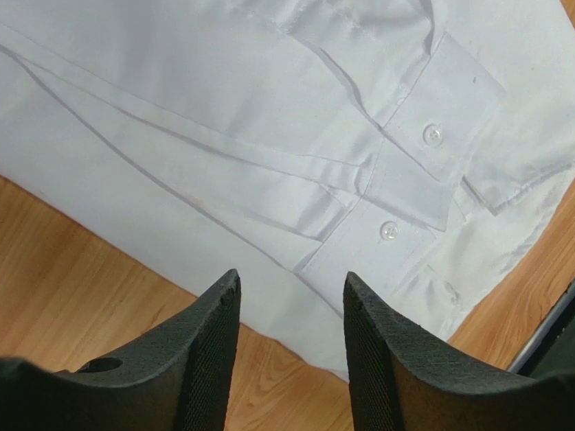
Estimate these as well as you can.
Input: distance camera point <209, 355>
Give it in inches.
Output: Close to 3.6 in.
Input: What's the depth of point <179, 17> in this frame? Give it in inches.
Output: Estimated at 8.2 in.
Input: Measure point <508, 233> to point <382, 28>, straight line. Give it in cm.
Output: 15.7 cm or so.
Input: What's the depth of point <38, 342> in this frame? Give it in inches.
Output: Its depth is about 8.6 in.
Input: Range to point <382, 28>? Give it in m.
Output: Somewhere near 0.241 m.
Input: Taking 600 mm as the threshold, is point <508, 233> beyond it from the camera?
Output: No
